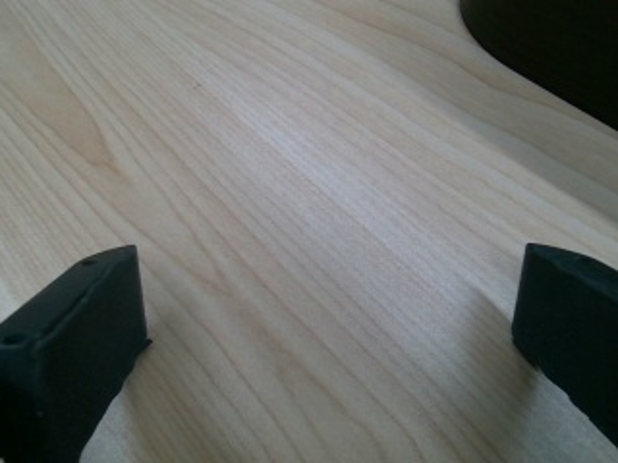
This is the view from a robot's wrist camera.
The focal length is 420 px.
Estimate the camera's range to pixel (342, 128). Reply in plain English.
Maybe 128 millimeters.
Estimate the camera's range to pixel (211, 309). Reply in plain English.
Maybe 99 millimeters.
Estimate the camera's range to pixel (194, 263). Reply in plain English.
Maybe 105 millimeters.
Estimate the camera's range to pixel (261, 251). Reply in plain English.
Maybe 107 millimeters.
